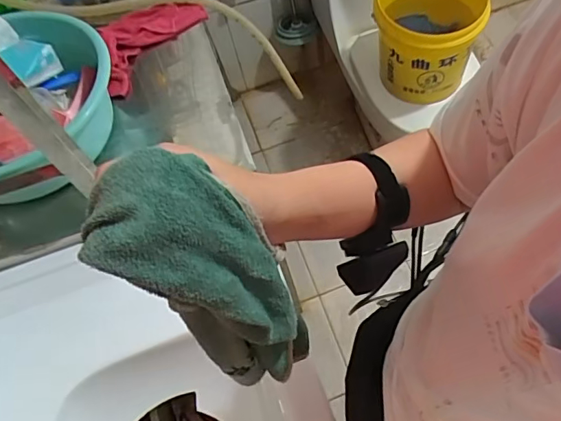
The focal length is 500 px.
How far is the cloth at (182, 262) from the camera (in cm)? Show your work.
Edges: (96, 182), (309, 349)
Actual span ≈ 17.1 cm
Span in pixels = √((309 − 96)² + (349 − 182)²) = 271 px
Distance = focal length × actual span / span in pixels = 500 × 17.1 / 271 = 31.5 cm
